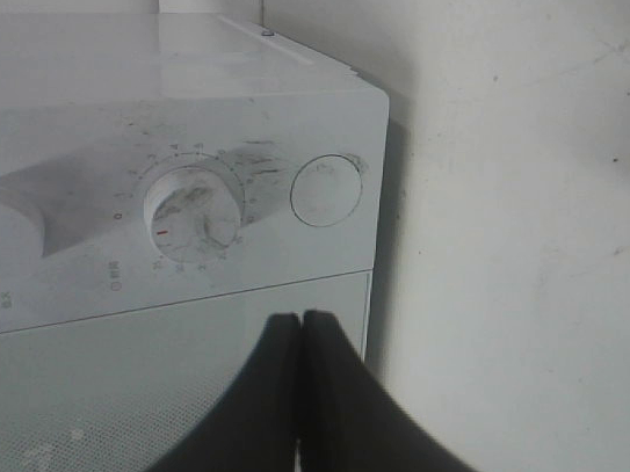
Operator: Identify whichever of point 366,37 and the round button at 327,191 lies farther from the camera.
[1] the round button at 327,191 [2] point 366,37
Robot: 2
Operator: At what distance from the camera does point 333,462 appear?
[1] 148 millimeters [2] 15 millimeters [3] 70 millimeters [4] 33 millimeters
Robot: 3
Operator: Camera-wise, point 211,456 or point 121,178, which is closer?
[1] point 211,456 [2] point 121,178
Robot: 1
Operator: How far is point 465,125 from me, looking through this camera?
[1] 26 millimeters [2] 237 millimeters [3] 113 millimeters [4] 54 millimeters
Robot: 2
